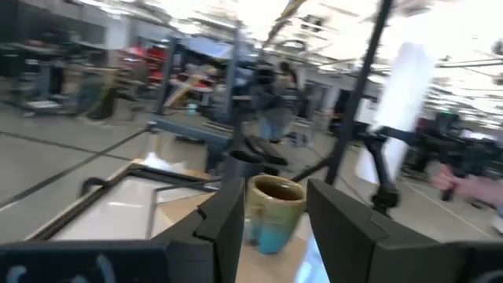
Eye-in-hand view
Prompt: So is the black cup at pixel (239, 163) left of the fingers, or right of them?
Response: left

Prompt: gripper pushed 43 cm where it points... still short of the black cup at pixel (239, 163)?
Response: No.

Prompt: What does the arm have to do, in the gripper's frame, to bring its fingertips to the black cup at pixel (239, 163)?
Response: Left 3.8 cm, down 13.7 cm, forward 32.9 cm.

